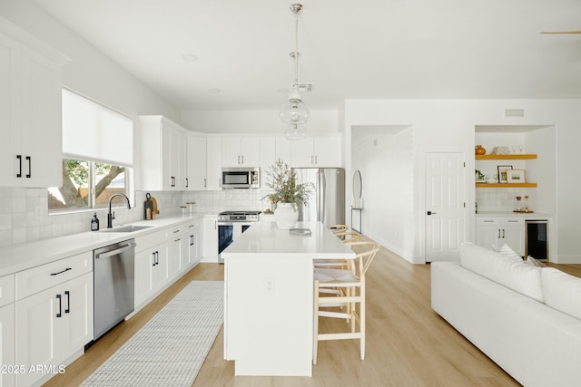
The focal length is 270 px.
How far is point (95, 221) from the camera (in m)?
2.96
